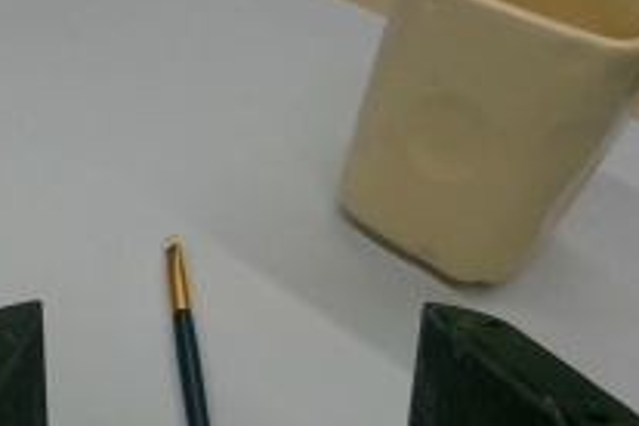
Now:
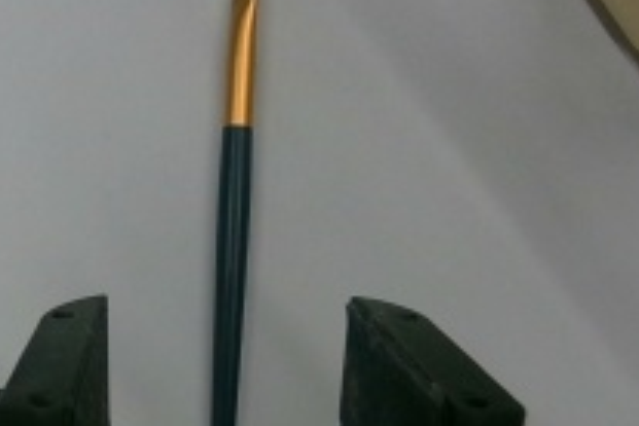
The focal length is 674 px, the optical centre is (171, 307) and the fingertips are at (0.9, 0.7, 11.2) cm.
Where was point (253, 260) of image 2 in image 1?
[210, 391]
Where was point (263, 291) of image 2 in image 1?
[223, 409]
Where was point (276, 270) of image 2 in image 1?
[229, 395]
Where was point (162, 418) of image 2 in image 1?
out of view
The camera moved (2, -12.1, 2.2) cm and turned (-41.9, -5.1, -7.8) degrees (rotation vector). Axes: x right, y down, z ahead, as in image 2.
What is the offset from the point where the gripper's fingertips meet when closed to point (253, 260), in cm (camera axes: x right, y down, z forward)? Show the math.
In image 1: (210, 391)
Lens distortion: small
With the camera's turn undone = (210, 391) rotated by (41.9, 5.1, 7.8) degrees = (314, -150)
Disparity in y = -150 - 260 = -410 px
Pixels from centre = -150 - 307 = -457 px
Depth = (focal length · move down - pixels from centre · move ahead) / disparity = (674 · (-12.1) - (-457) · 2.2) / (-410) = (-8155.4 - (-1005.4)) / (-410) = -7150 / (-410) = 17.4 cm
Right of the camera = (x - centre x) · depth / focal length = (253 - 171) · 17.4 / 674 = 2.1 cm
Down from the camera = (y - centre y) · depth / focal length = (260 - 307) · 17.4 / 674 = -1.2 cm
Offset = (right, down, depth) - fingertips = (2.1, -1.2, 17.4) - (0.9, 0.7, 11.2) = (1.2, -1.9, 6.2) cm
Between the fingers? no
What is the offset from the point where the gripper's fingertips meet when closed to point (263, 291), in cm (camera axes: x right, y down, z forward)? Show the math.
In image 1: (223, 409)
Lens distortion: small
With the camera's turn undone = (223, 409) rotated by (41.9, 5.1, 7.8) degrees = (324, -123)
Disparity in y = -123 - 291 = -414 px
Pixels from centre = -123 - 307 = -430 px
Depth = (focal length · move down - pixels from centre · move ahead) / disparity = (674 · (-12.1) - (-430) · 2.2) / (-414) = (-8155.4 - (-946)) / (-414) = -7209.4 / (-414) = 17.4 cm
Right of the camera = (x - centre x) · depth / focal length = (263 - 171) · 17.4 / 674 = 2.4 cm
Down from the camera = (y - centre y) · depth / focal length = (291 - 307) · 17.4 / 674 = -0.4 cm
Offset = (right, down, depth) - fingertips = (2.4, -0.4, 17.4) - (0.9, 0.7, 11.2) = (1.5, -1.1, 6.2) cm
Between the fingers? no
